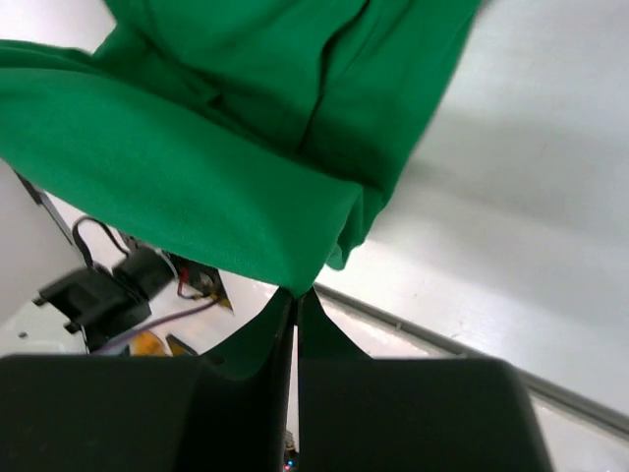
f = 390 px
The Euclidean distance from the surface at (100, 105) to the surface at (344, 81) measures 118 millimeters.
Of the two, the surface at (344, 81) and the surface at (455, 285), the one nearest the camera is the surface at (344, 81).
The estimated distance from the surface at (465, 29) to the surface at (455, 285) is 162 millimeters.
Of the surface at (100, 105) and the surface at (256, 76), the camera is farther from the surface at (256, 76).
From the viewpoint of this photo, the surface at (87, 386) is 32 millimeters away.
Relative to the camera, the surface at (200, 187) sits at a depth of 148 millimeters.
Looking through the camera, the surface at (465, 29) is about 162 millimeters away.
